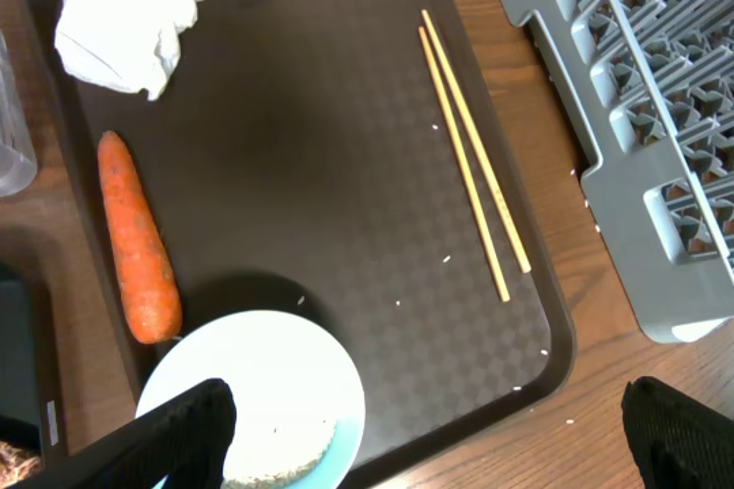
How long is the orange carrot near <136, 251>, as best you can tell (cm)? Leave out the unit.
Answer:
13.5
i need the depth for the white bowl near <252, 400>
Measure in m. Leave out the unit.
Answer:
0.273
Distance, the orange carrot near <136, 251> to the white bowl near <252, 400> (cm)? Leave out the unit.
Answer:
11.3
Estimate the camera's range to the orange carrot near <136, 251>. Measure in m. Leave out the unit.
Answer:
0.259
